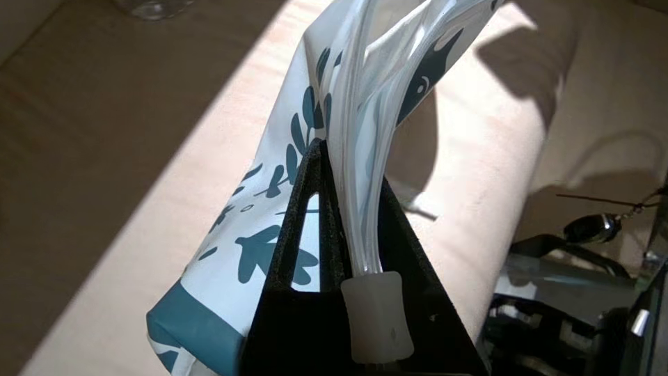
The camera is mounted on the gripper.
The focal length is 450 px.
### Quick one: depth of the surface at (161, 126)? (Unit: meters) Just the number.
0.286

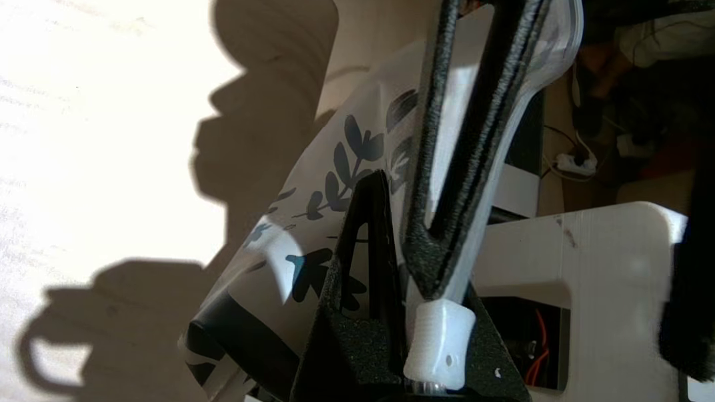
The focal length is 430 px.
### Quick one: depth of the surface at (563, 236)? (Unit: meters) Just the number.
0.254

